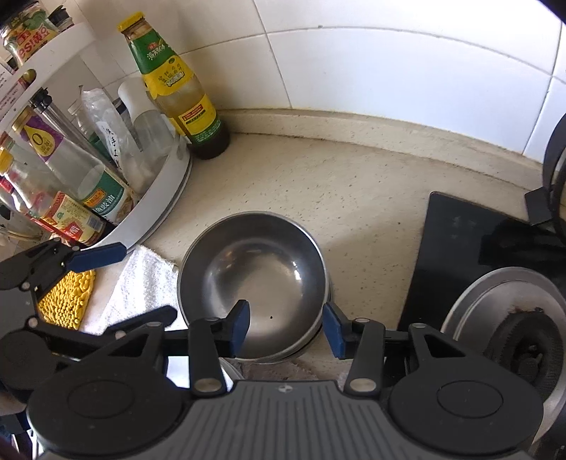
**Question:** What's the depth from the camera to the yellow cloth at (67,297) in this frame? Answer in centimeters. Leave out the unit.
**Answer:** 35

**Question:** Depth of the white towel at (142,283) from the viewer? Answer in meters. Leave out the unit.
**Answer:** 0.32

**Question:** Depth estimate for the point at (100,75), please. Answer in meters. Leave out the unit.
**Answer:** 0.38

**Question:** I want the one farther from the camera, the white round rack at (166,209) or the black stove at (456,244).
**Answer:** white round rack

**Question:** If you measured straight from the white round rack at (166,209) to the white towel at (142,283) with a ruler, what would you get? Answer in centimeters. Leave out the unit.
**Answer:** 12

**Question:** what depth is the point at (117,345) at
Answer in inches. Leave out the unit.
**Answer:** 3

